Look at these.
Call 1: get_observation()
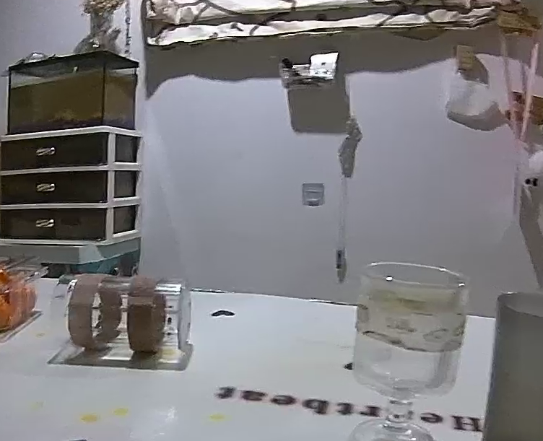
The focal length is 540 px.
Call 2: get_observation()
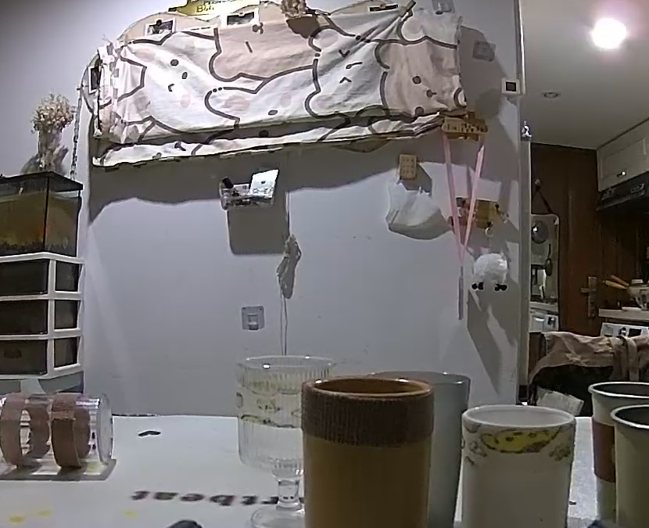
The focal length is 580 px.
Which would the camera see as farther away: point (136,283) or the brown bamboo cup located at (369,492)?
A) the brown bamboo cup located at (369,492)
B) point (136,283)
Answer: B) point (136,283)
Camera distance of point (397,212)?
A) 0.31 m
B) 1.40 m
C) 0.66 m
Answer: B) 1.40 m
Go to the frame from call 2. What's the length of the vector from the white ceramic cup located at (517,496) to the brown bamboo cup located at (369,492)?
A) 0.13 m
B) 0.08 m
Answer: B) 0.08 m
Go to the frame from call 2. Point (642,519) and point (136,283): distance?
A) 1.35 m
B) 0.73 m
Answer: A) 1.35 m
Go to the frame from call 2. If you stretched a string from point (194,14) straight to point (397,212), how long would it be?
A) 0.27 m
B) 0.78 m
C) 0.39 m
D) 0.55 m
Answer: B) 0.78 m
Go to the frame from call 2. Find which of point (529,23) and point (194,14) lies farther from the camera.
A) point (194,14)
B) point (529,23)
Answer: B) point (529,23)
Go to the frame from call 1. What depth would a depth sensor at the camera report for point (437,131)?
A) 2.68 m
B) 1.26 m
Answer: B) 1.26 m
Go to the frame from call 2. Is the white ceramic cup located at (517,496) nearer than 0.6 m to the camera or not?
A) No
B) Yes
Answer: B) Yes
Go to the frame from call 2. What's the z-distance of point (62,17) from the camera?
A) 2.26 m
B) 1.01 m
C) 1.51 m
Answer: C) 1.51 m
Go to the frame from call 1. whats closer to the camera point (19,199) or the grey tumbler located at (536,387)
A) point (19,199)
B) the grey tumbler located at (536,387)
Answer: B) the grey tumbler located at (536,387)
